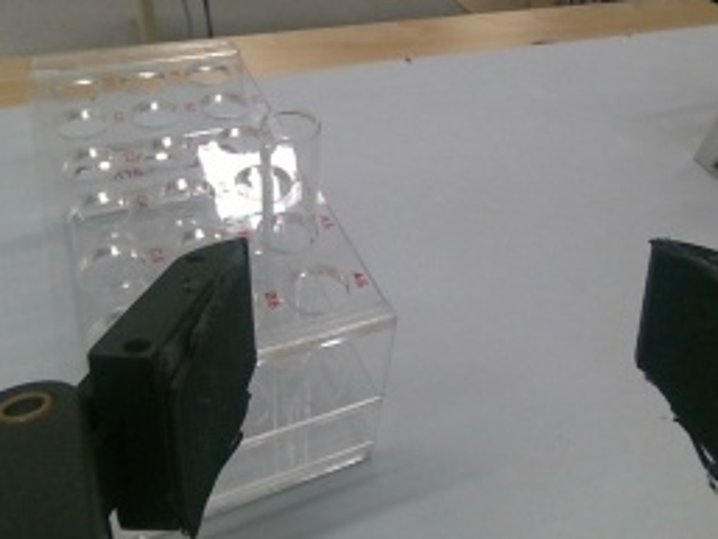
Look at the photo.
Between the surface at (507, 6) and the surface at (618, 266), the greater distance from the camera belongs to the surface at (507, 6).
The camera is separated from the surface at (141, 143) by 202 mm.
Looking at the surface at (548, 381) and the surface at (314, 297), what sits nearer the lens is the surface at (314, 297).
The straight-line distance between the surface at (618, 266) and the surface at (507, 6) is 1865 mm.
